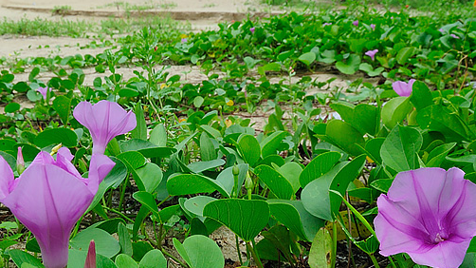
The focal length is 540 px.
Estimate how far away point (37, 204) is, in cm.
22.1
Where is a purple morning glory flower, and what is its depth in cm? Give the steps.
Position in the image: (50, 199)
Edge pixels: (45, 267), (57, 151)
Span in the image = √((57 − 45)² + (267 − 151)²) = 117 px
True span ≈ 4.8 cm
Depth = focal length × true span ÷ span in the image = 540 × 4.8 ÷ 117 = 22.2 cm
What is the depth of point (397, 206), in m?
0.279
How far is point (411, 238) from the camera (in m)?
0.278
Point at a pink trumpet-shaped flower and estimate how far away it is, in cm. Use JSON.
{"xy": [431, 217], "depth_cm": 27.9}
